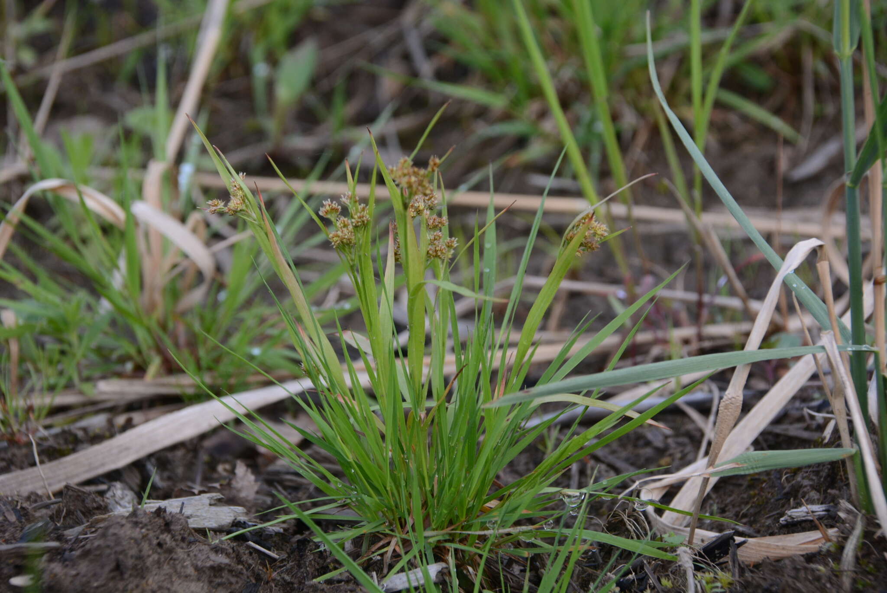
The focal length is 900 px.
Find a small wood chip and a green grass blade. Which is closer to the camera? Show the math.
Small wood chip: pixel (808, 513), depth ≈ 30.4 cm
Green grass blade: pixel (655, 373), depth ≈ 25.6 cm
Depths: 25.6 < 30.4
Closer to the camera: green grass blade
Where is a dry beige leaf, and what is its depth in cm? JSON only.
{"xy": [742, 372], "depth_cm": 27.8}
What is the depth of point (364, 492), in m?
0.29
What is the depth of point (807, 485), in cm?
31.9
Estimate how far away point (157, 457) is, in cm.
38.6
